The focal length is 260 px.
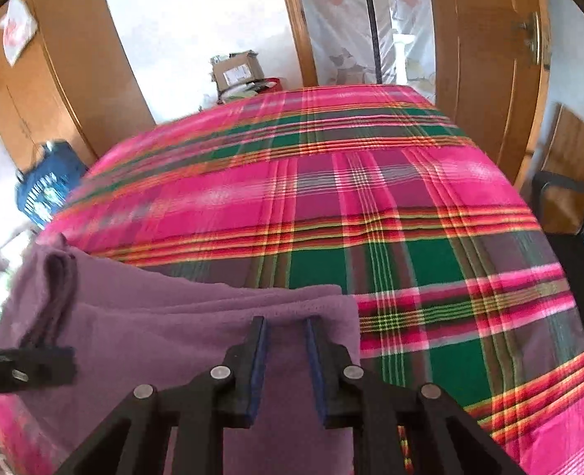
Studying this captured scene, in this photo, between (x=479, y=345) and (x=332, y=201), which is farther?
(x=332, y=201)

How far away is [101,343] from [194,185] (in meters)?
0.198

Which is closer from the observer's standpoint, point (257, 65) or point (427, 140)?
point (427, 140)

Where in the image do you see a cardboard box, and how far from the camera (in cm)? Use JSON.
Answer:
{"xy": [239, 70], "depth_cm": 102.6}

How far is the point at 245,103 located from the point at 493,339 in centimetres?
53.6

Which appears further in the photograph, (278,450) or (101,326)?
(101,326)

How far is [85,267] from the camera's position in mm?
163

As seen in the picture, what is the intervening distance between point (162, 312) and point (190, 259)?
0.064 meters

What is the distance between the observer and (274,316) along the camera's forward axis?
0.108 m

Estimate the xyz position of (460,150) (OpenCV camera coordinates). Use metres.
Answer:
(0.195, -0.105, 0.239)

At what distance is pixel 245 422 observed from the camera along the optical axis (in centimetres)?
5.2

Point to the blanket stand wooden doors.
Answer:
[487, 60]

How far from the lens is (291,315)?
10.7cm

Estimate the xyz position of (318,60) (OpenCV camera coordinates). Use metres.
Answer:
(0.162, -1.076, 1.275)

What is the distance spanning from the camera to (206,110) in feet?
1.638

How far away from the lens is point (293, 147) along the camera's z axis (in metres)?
0.285

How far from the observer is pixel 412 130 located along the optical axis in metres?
0.282

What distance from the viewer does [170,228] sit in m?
0.220

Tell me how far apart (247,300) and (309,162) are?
0.571ft
